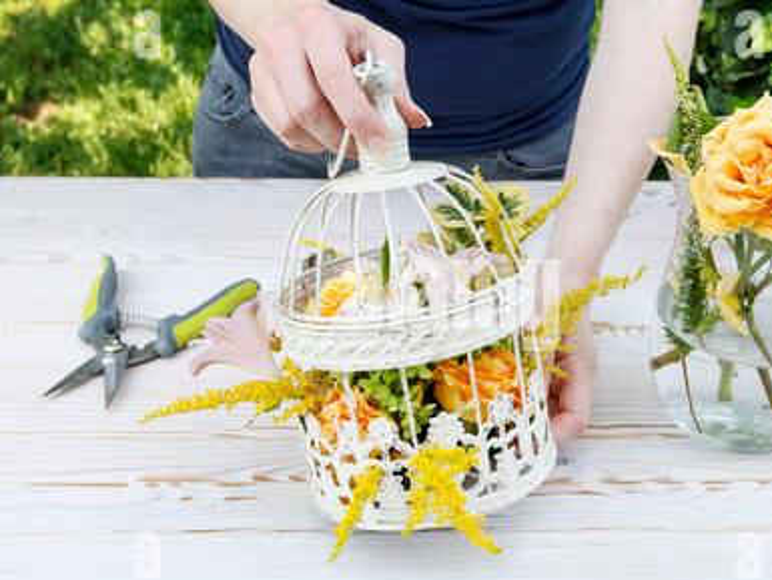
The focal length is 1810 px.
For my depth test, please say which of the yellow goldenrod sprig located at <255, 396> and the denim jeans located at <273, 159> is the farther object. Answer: The denim jeans.
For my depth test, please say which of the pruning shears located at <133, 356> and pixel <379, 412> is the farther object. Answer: The pruning shears located at <133, 356>.
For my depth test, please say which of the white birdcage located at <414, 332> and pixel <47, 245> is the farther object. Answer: Pixel <47, 245>.
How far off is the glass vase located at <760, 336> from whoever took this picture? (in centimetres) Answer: Roughly 114.9 cm.
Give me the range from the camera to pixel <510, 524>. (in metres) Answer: Roughly 1.145 m.
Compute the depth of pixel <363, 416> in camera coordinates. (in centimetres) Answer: Roughly 109.0 cm.
